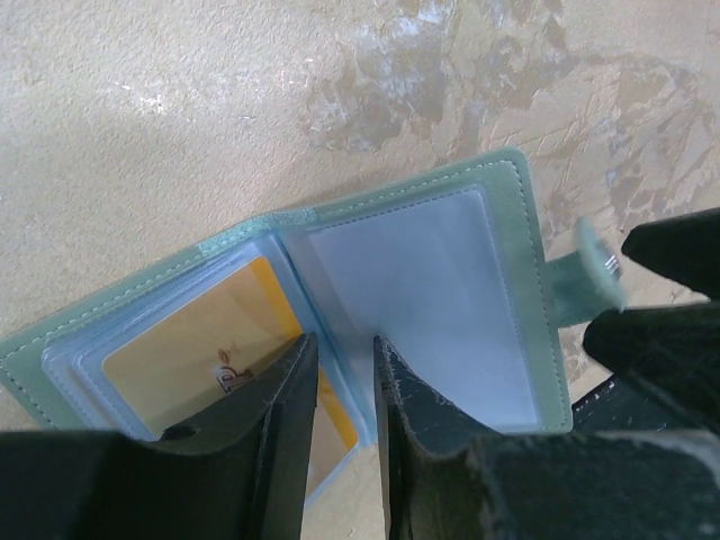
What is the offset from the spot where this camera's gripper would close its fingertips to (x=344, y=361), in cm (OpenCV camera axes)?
(0.0, 0.8, 1.3)

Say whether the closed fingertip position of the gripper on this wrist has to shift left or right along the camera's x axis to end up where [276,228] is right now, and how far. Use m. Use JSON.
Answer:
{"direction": "left", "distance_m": 0.021}

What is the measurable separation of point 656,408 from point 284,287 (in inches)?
11.13

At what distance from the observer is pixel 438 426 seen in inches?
3.00

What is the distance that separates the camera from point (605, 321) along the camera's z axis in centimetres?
11.3

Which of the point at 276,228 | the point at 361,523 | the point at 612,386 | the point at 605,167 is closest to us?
the point at 276,228

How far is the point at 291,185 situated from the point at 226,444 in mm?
95

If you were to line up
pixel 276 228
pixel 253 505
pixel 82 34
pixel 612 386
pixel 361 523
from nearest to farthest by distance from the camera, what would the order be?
pixel 253 505, pixel 82 34, pixel 276 228, pixel 361 523, pixel 612 386

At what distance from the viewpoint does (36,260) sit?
113mm

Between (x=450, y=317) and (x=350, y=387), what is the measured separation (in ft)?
0.169

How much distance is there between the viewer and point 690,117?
244mm

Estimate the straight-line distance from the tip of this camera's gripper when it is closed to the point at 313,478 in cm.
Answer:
5.3

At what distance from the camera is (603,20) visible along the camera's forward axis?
19.4cm

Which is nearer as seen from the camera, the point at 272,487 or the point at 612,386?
the point at 272,487

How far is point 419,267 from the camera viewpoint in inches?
5.33

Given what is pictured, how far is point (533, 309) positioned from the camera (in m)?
0.132

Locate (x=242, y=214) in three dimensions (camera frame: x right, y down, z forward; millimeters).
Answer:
(-39, -18, 136)

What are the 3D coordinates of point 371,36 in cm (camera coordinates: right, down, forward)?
(0.1, -7.8, 14.3)

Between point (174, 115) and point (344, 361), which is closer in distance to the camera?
point (174, 115)

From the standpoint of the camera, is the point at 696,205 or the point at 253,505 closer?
the point at 253,505

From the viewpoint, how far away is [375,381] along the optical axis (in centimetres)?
15.0

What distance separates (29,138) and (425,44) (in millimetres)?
123

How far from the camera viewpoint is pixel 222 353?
132mm

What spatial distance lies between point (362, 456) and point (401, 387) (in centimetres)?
10.0

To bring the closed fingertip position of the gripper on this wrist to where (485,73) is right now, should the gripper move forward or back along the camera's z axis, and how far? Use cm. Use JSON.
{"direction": "forward", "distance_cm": 2.1}

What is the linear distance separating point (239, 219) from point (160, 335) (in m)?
0.041

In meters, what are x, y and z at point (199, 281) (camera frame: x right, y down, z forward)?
(-0.049, 0.002, 0.128)
